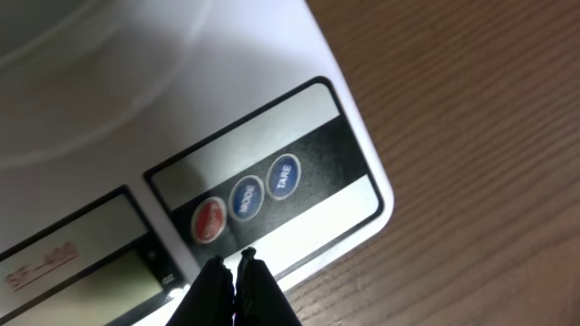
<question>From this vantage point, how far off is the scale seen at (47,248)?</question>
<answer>Depth: 4.3 in.</answer>
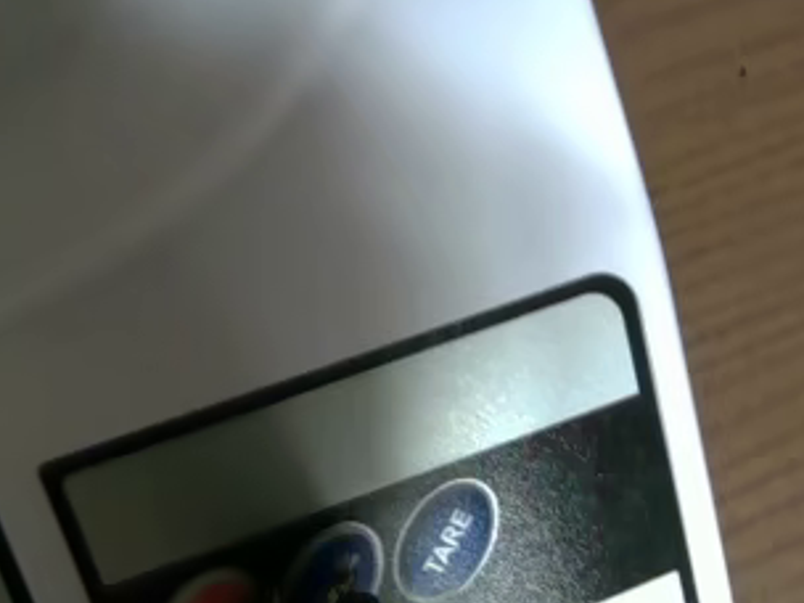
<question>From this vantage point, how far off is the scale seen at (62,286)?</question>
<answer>Depth: 3.4 in.</answer>
